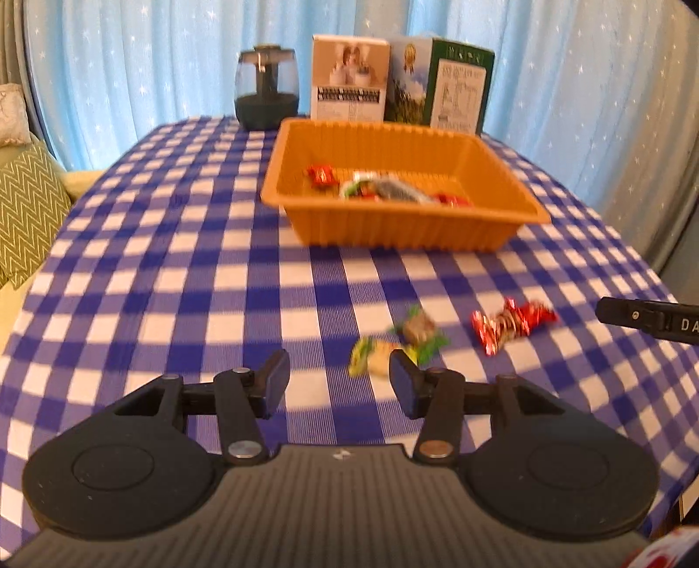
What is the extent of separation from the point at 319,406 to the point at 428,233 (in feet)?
0.608

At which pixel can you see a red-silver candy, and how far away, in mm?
(511, 323), 232 mm

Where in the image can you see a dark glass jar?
[266,94]

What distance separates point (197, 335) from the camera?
0.220 m

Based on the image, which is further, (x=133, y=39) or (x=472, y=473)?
(x=133, y=39)

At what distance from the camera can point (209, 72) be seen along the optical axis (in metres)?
0.735

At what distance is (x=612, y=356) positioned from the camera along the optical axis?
219 mm

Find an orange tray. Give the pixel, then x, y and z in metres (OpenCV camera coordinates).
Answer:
[393,227], at (0.047, -0.044, 0.285)

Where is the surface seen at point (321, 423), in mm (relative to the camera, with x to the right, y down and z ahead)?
(-11, 88, 182)

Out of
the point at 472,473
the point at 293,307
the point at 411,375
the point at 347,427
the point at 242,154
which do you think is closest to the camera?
the point at 472,473

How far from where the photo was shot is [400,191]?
13.77 inches

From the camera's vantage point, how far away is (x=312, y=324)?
239 millimetres

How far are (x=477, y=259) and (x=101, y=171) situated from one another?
1131 mm

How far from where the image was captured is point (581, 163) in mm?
755

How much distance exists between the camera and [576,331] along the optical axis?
0.243 meters

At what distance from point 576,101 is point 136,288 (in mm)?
1073

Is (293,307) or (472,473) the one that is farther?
(293,307)

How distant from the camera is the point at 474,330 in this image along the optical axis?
0.795 feet

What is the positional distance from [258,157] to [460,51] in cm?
36.4

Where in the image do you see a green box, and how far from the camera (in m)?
(441, 85), 0.439 m

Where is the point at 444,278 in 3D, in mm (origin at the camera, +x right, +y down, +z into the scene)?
(95, 1, 287)

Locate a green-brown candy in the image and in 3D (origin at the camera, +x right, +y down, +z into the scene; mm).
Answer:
[419, 330], at (56, 38, 223)

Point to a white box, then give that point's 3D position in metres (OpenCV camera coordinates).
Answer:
(349, 78), at (0.016, -0.341, 0.489)
